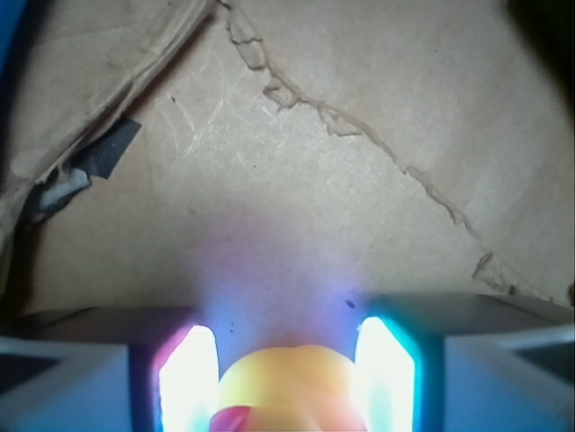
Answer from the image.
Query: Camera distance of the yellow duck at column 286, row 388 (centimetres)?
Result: 5.9 cm
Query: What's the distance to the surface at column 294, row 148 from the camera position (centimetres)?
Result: 6.3 cm
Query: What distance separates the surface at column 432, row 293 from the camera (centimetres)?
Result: 6.2 cm
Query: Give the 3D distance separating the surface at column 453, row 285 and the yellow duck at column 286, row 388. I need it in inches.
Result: 1.6 in
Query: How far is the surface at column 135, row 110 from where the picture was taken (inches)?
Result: 2.4 in
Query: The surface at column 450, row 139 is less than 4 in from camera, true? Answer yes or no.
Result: yes
